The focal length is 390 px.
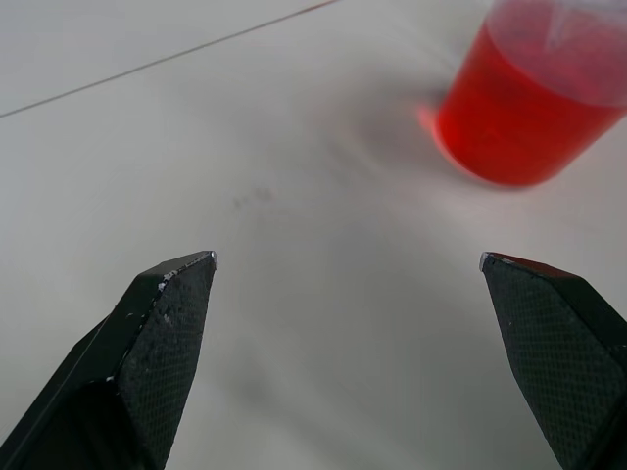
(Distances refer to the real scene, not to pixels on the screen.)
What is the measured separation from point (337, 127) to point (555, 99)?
11.2 cm

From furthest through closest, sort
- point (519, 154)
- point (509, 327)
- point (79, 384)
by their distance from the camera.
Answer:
1. point (519, 154)
2. point (509, 327)
3. point (79, 384)

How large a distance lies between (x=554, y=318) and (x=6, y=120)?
26.6cm

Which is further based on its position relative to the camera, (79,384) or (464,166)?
(464,166)

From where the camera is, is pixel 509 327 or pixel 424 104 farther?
pixel 424 104

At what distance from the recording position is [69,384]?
0.055 m

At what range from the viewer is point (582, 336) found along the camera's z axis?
0.210ft

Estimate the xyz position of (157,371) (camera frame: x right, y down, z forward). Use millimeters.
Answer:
(-27, 23, 66)

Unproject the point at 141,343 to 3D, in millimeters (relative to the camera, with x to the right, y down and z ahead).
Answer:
(-28, 17, 62)

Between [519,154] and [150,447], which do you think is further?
[519,154]

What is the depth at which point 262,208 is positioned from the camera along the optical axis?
19.6 cm

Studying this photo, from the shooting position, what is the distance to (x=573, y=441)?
2.57 inches

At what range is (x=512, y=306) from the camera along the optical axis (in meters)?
0.087

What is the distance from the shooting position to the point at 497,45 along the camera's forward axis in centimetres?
18.2

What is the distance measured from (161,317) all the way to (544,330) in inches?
2.84

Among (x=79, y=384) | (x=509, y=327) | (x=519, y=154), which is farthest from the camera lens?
(x=519, y=154)

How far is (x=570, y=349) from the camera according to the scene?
67 mm

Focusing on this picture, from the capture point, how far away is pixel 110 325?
6.3 centimetres

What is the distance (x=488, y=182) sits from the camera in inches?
9.24

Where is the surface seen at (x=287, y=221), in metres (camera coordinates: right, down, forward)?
(-0.013, -0.007, 0.193)

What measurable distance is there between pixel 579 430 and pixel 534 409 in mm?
14

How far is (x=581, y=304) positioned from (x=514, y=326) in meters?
0.020

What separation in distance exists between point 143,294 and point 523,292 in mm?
77
